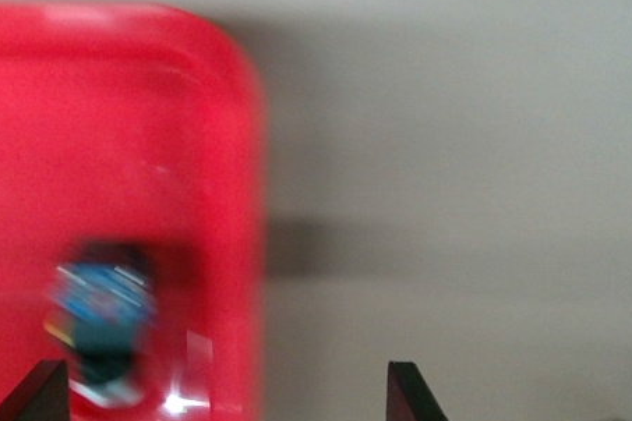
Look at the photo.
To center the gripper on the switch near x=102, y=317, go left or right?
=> left
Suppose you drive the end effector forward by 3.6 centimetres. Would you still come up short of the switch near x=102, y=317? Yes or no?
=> Yes
